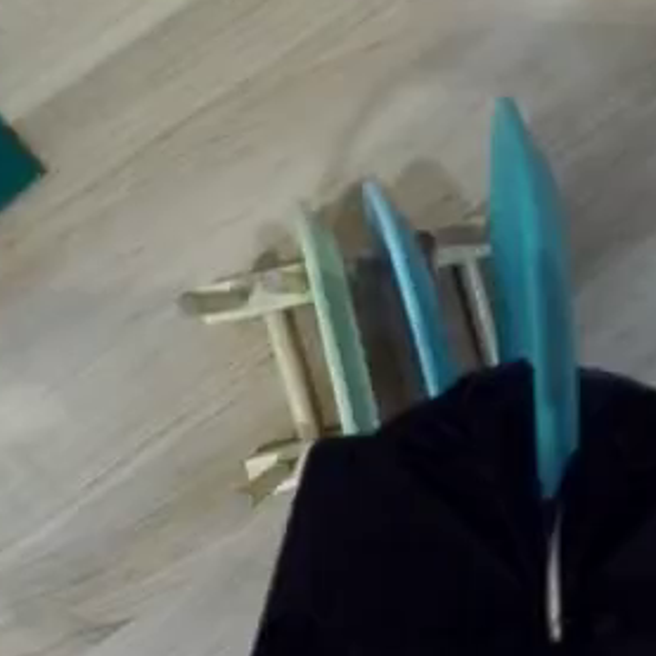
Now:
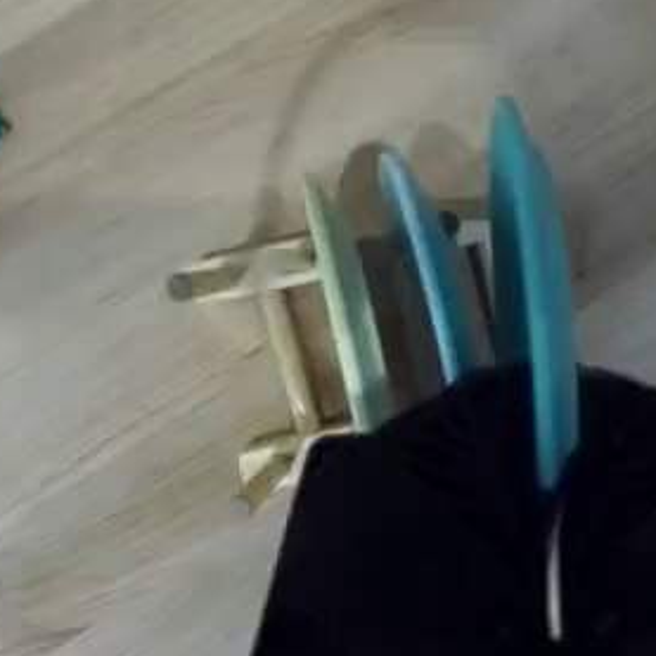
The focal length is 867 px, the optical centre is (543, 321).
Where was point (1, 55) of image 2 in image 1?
[37, 107]
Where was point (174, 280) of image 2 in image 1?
[189, 299]
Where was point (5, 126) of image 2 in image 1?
[41, 170]
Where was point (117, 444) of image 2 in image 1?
[150, 448]
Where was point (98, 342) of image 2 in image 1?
[130, 356]
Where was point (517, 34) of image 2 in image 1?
[489, 57]
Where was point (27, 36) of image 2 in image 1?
[58, 90]
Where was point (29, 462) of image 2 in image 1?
[73, 469]
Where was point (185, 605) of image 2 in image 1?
[218, 594]
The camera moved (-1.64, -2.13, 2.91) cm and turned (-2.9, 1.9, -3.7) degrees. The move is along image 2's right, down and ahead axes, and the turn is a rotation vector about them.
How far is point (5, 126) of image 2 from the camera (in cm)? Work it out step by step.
In image 1: (41, 170)
Lens distortion: small
Corrected for the turn = (41, 170) rotated by (2.9, -1.9, 3.7) degrees = (9, 87)
Shift in y = 87 - 126 = -39 px
Pixels from centre = 87 - 321 = -234 px
Depth = (focal length × move down - pixels from centre × move ahead) / shift = (867 × (-2.13) - (-234) × 2.91) / (-39) = (-1846.71 - (-680.94)) / (-39) = -1165.77 / (-39) = 29.9 cm
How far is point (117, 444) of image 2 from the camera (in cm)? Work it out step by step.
In image 1: (150, 448)
Lens distortion: small
Corrected for the turn = (150, 448) rotated by (2.9, -1.9, 3.7) degrees = (111, 378)
Shift in y = 378 - 444 = -66 px
Pixels from centre = 378 - 321 = 57 px
Depth = (focal length × move down - pixels from centre × move ahead) / shift = (867 × (-2.13) - 57 × 2.91) / (-66) = (-1846.71 - 165.87) / (-66) = -2012.58 / (-66) = 30.5 cm
